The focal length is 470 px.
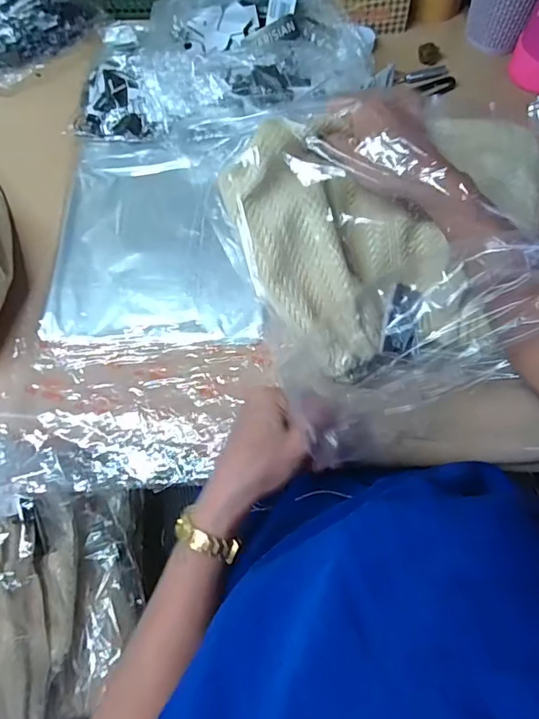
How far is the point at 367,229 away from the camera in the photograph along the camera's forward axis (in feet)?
1.375

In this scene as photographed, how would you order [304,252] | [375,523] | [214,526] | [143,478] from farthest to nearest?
[143,478] > [304,252] > [214,526] > [375,523]

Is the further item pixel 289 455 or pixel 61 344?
pixel 61 344

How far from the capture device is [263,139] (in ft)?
1.188

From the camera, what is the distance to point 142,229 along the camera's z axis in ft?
1.738

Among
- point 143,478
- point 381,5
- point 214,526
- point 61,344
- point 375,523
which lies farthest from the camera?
point 381,5

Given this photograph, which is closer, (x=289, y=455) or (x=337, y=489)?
(x=289, y=455)

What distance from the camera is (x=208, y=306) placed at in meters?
0.495

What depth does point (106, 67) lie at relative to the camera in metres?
0.548

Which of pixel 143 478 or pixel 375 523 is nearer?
pixel 375 523

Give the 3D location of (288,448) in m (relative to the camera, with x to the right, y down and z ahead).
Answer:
(0.016, 0.065, 0.362)

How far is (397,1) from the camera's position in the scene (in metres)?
0.560

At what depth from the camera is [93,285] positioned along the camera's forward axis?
509 mm

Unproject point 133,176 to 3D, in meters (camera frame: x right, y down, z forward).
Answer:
(-0.158, -0.215, 0.544)

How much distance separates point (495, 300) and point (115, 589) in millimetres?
456

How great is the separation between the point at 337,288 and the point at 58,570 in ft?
1.234

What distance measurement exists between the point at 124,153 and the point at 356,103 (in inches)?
12.87

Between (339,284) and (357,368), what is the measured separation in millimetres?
75

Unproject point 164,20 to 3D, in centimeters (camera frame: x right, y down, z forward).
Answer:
(-11.8, -38.1, 50.5)

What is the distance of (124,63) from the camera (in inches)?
21.24

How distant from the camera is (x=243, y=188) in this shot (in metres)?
0.370

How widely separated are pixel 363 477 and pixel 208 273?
0.852ft

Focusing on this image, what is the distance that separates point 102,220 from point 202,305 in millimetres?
158
